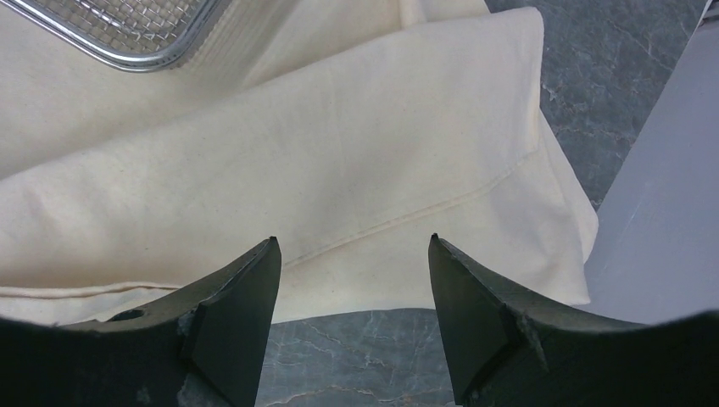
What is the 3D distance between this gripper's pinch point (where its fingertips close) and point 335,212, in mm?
89

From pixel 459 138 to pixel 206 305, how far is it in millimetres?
218

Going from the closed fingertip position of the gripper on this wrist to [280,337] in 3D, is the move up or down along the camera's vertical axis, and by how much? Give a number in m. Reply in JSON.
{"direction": "down", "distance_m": 0.080}

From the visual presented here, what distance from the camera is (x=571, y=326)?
2.40 inches

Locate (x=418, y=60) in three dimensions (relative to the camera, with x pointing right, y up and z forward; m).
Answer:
(0.040, 0.095, 0.240)

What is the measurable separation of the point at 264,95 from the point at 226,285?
0.131 meters

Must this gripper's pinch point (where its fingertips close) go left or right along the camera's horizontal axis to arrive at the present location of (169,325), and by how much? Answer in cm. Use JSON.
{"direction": "left", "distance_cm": 3.1}

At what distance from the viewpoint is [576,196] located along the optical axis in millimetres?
355

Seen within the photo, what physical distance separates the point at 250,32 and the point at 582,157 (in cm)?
32.0

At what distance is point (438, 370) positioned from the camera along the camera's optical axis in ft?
1.072

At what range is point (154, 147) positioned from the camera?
7.00 inches

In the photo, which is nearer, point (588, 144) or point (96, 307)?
point (96, 307)

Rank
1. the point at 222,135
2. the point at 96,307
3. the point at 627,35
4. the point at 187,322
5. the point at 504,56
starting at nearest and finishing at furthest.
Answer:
the point at 187,322 → the point at 96,307 → the point at 222,135 → the point at 504,56 → the point at 627,35

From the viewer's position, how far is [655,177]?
38.7 cm

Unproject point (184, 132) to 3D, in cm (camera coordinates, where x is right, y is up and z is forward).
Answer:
(-8.6, 3.6, 18.2)

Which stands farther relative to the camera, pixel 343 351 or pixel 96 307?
pixel 343 351

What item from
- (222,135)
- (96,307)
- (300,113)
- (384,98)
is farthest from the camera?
(384,98)

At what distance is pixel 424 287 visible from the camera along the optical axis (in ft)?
0.864

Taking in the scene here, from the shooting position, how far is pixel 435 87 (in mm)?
246

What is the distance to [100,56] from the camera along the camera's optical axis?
0.147 metres

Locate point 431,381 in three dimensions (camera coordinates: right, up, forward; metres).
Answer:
(0.066, -0.157, 0.326)

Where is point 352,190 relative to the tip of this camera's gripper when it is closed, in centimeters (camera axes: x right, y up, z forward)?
(-0.2, 2.6, 9.0)

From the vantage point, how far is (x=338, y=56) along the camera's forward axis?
0.715ft

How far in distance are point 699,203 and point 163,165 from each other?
1.480 ft

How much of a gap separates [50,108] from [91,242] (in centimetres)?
8.2

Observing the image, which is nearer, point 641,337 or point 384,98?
point 641,337

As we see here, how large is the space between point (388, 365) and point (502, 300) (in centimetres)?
25.0
